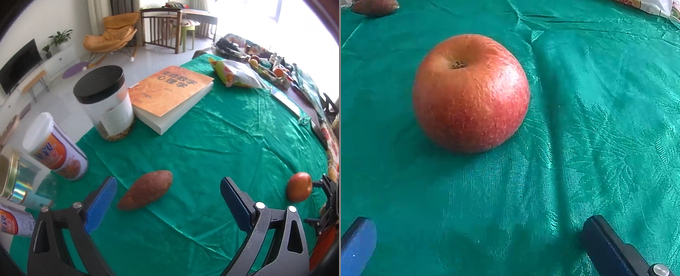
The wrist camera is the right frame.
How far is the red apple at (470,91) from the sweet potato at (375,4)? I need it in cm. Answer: 32.8 centimetres
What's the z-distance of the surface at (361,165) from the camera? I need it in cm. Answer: 14.0 centimetres
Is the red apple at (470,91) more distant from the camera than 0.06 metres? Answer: yes
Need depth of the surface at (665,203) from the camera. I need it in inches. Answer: 4.8 inches
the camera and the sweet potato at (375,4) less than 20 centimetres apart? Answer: no
